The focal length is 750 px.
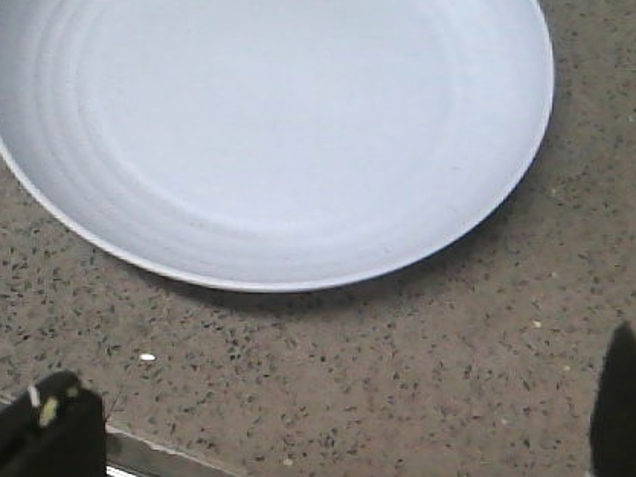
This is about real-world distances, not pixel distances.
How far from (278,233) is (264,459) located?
83 mm

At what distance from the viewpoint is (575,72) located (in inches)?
13.51

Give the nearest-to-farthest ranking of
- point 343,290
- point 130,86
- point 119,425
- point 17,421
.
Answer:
point 17,421 → point 119,425 → point 343,290 → point 130,86

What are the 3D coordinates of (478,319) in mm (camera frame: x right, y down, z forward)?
(60, 30, 282)

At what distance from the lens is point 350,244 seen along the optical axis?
0.931ft

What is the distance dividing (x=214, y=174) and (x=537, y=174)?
0.135 metres

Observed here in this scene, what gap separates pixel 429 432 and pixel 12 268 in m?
0.161

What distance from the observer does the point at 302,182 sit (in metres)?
0.301

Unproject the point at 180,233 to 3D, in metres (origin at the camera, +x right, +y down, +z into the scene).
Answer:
(-0.051, -0.002, 0.281)

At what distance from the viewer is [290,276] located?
0.874 feet

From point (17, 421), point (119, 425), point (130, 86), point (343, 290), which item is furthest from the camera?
point (130, 86)

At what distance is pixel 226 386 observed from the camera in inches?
10.35

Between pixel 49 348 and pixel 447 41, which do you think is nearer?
pixel 49 348

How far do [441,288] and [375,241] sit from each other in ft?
0.103

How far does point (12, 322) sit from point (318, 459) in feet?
0.383

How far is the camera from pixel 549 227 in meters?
0.303

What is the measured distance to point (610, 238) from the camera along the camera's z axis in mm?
302

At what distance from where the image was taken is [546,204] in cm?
30.8

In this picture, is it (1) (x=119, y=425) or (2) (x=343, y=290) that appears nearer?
(1) (x=119, y=425)

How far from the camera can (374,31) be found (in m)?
0.339

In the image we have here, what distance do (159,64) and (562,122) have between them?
0.178 m

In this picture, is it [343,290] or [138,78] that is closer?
[343,290]

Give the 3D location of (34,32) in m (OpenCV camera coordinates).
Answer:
(-0.116, -0.085, 0.310)
